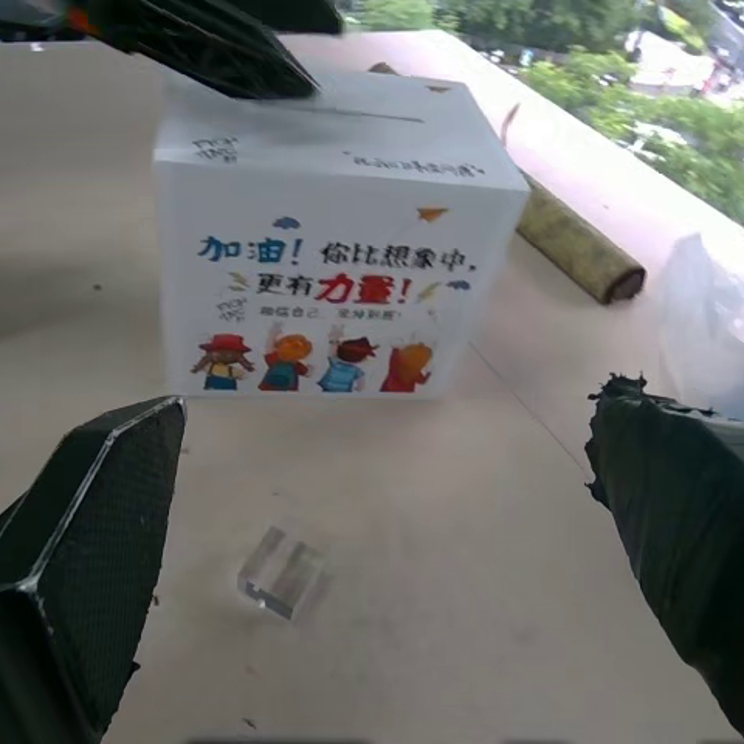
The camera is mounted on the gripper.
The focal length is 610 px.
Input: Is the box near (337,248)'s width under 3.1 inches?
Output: No
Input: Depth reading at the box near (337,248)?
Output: 11.9 inches
